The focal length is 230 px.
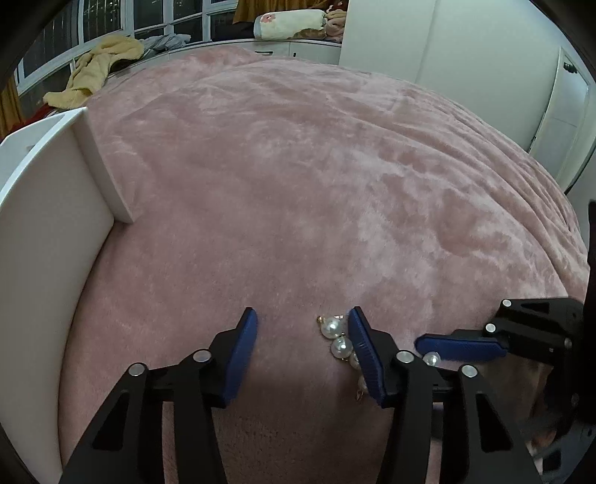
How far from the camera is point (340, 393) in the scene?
0.315ft

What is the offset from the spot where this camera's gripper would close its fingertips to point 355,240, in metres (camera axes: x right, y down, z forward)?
(0.036, -0.045, 0.014)

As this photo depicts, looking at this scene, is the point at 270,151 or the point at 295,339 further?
the point at 270,151

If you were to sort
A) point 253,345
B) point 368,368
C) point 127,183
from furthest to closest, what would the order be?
point 127,183, point 253,345, point 368,368

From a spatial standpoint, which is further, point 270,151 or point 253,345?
point 270,151

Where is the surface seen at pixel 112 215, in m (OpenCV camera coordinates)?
(-0.139, -0.030, 0.126)

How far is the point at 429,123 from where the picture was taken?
0.902 feet

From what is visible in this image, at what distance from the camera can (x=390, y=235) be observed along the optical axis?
150 mm

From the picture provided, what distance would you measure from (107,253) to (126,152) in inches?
4.87

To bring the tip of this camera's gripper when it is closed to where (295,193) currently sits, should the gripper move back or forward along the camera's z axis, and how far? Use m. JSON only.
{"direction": "forward", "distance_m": 0.029}

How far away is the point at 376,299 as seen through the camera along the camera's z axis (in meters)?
0.124

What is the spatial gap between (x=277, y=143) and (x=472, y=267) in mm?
197

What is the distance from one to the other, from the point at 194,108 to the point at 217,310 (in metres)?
0.256

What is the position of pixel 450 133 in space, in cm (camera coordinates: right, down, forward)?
(23.6, -19.4, 26.5)

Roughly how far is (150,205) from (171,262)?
0.059m

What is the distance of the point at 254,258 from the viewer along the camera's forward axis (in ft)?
0.421

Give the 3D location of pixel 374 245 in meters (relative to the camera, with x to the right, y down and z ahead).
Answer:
(0.049, -0.007, 0.144)

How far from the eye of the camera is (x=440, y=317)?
0.119 m

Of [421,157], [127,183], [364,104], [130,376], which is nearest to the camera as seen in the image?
[130,376]

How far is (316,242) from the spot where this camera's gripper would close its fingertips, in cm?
4.6

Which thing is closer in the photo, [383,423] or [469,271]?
[383,423]

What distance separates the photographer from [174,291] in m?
0.111

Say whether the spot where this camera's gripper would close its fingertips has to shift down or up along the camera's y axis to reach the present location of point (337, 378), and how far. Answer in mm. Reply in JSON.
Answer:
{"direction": "down", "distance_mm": 25}

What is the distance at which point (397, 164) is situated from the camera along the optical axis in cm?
19.9

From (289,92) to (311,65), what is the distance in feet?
1.017

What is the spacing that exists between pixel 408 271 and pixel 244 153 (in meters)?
0.159

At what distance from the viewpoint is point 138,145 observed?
172 mm
